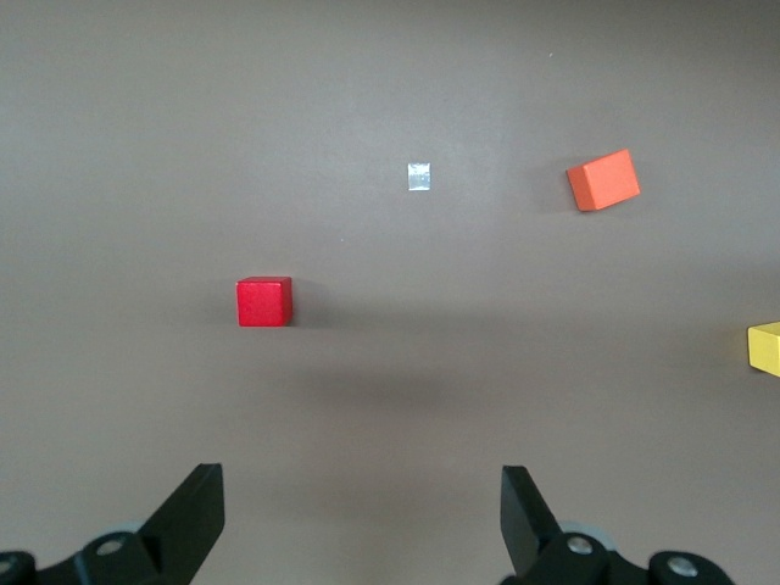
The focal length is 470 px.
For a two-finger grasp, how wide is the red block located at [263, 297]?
5.7 cm

